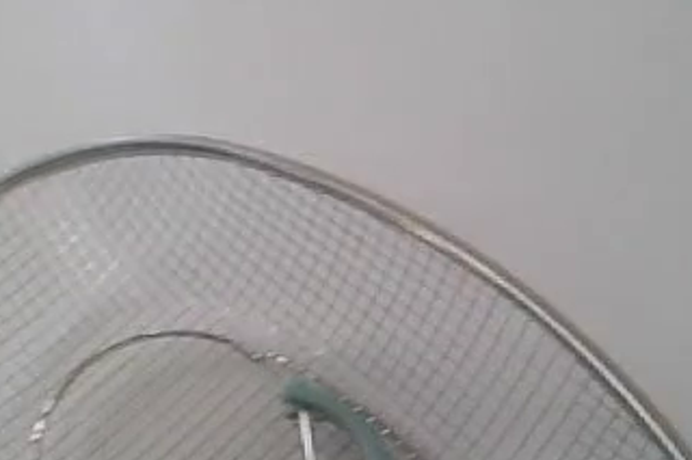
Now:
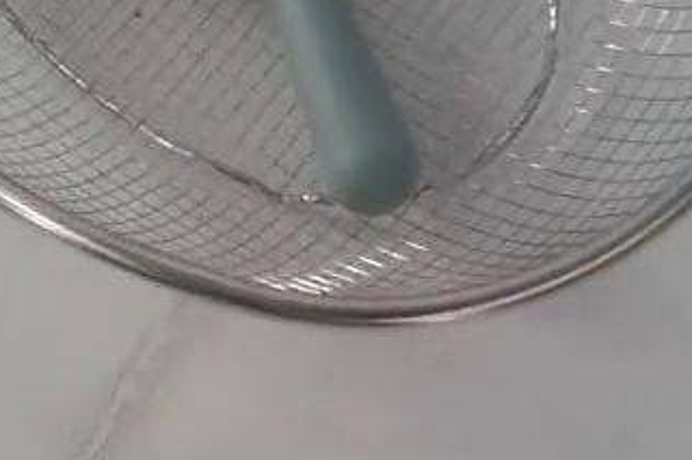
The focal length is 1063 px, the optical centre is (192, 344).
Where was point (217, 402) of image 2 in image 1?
out of view
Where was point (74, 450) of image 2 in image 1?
out of view
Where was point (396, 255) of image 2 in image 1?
out of view
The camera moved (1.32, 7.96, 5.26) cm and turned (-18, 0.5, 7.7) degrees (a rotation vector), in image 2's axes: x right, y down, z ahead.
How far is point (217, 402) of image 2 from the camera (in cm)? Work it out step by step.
In image 1: out of view, so can't triangulate
Depth by eye ≈ 29.1 cm
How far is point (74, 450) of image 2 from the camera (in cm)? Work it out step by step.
In image 1: out of view, so can't triangulate
Depth by eye ≈ 29.5 cm
